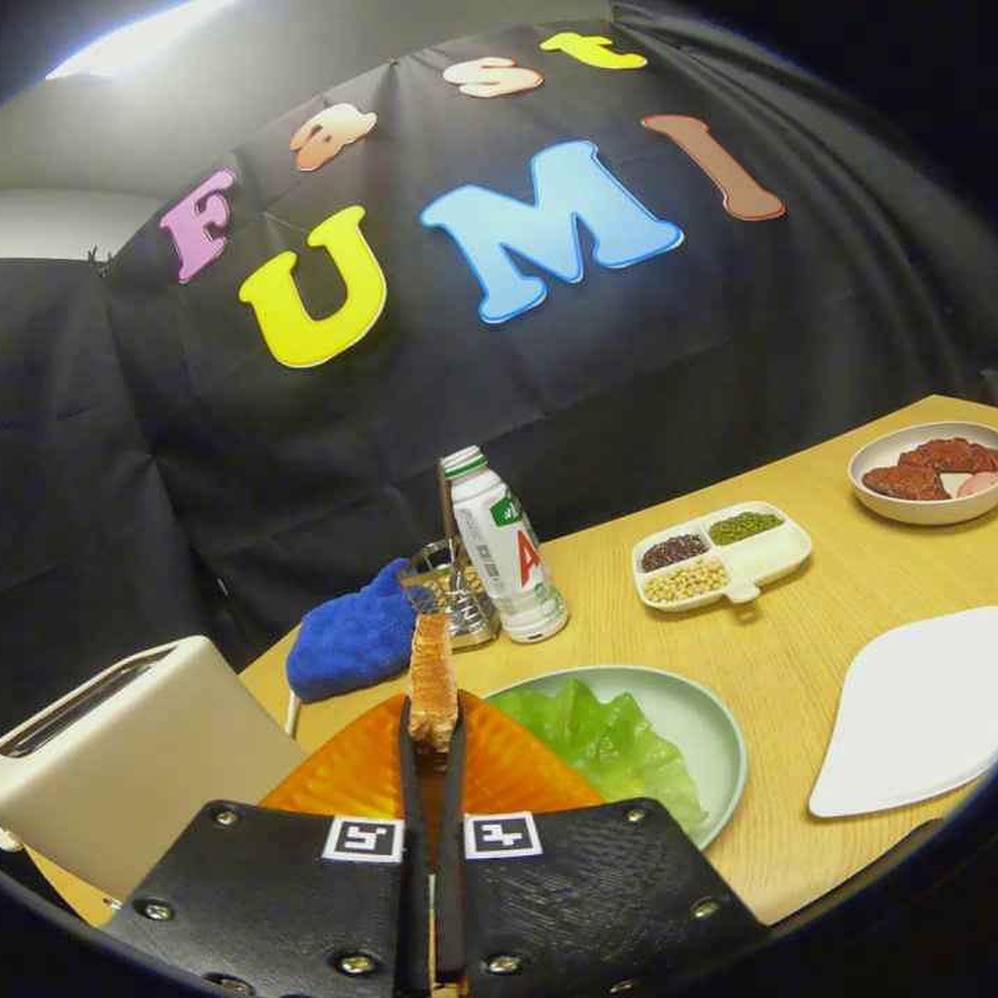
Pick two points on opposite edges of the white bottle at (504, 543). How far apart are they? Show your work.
Real size ≈ 6.3 cm
Edges: (471, 561), (532, 529)
Apparent size = √((532 - 471)² + (561 - 529)²) = 69 px
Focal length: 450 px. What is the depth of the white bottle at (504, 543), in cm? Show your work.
Depth = focal length · real size / apparent size = 450 · 6.3 / 69 = 41.1 cm
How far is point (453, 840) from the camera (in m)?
0.063
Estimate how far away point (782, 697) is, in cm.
18.2
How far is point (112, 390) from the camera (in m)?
0.922
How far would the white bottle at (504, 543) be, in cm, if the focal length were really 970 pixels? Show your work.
Depth = focal length · real size / apparent size = 970 · 6.3 / 69 = 88.6 cm
